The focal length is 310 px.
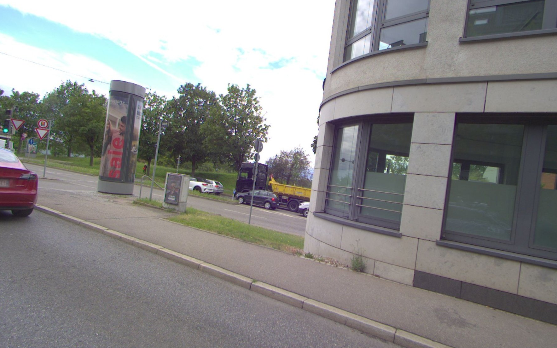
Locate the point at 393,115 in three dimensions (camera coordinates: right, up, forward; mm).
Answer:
(2080, 1022, 5609)

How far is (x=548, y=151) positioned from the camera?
435 centimetres

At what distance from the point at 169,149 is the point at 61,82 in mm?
30480

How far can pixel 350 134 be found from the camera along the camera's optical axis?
9.26 meters

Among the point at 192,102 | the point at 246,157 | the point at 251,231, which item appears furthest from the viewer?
the point at 192,102

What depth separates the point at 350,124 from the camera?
21.3 feet

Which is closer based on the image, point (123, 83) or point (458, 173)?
point (458, 173)

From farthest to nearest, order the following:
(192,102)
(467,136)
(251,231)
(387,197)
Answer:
1. (192,102)
2. (251,231)
3. (467,136)
4. (387,197)

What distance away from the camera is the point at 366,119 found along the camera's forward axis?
19.7ft

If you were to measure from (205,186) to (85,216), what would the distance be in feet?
68.4

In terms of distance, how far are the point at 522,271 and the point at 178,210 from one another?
8652mm

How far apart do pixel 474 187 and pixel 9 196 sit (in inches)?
323

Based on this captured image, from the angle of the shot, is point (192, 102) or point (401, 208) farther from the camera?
point (192, 102)

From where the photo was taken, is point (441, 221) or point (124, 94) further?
point (124, 94)

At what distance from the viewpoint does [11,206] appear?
19.5 ft

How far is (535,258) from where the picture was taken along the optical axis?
4285mm

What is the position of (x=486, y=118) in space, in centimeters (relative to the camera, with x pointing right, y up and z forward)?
(324, 83, 480)

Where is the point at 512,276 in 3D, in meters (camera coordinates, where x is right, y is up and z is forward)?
(3.32, -1.40, 4.29)

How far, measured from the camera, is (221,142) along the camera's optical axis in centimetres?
3410

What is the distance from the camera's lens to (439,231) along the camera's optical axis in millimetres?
4827

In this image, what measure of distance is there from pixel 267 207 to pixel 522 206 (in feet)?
71.8

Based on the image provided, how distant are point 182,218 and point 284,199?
815 inches

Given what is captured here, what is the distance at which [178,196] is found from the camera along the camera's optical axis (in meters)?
9.85
